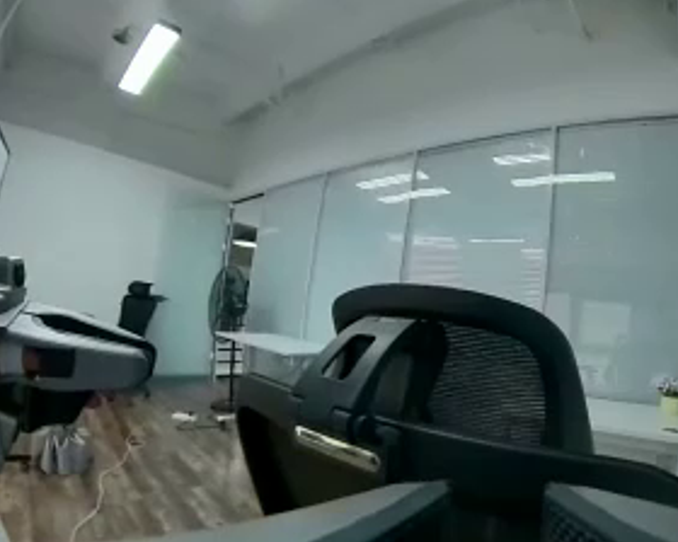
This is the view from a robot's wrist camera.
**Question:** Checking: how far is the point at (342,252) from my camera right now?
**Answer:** Approx. 3171 mm.

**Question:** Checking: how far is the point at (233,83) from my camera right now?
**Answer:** Approx. 4138 mm.

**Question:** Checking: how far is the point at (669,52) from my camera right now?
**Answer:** Approx. 1377 mm.

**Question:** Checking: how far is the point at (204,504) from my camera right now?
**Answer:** Approx. 1875 mm.

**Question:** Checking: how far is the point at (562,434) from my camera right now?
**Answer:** Approx. 259 mm.

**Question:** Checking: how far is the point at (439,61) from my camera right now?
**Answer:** Approx. 2718 mm.

